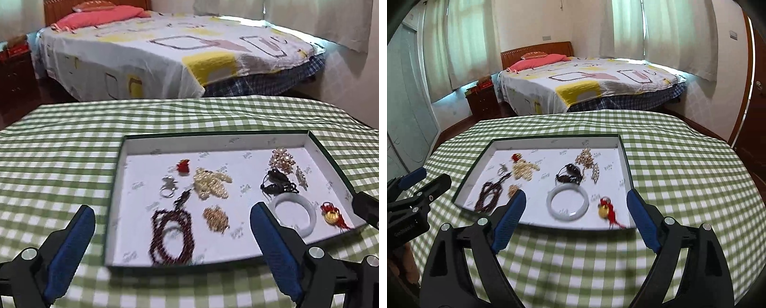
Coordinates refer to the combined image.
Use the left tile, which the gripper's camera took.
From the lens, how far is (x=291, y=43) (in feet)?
3.96

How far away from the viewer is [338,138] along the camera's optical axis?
1.377ft

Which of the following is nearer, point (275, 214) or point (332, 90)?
point (275, 214)

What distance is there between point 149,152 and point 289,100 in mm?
436

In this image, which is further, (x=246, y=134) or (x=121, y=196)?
(x=246, y=134)

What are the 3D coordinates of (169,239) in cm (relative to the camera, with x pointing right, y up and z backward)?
(-2.1, -9.7, -24.0)

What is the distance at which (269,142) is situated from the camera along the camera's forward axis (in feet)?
1.23

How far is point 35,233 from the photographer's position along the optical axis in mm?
224

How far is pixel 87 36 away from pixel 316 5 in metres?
1.55

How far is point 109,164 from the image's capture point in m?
0.34

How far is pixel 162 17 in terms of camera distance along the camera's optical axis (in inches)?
76.10

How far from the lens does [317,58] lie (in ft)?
4.19

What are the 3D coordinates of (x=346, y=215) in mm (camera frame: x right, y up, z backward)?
(234, -91, -263)

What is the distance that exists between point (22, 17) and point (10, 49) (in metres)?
0.39

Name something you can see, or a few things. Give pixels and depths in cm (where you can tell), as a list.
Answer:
- dark red bead bracelet (170, 238)
- wooden nightstand (12, 75): 140.9 cm
- bed (170, 57): 58.6 cm
- black cord pendant (277, 181)
- ring (168, 190)
- white jade bangle (296, 214)

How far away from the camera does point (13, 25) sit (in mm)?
1365

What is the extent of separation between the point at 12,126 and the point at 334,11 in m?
1.91

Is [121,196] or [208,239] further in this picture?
[121,196]
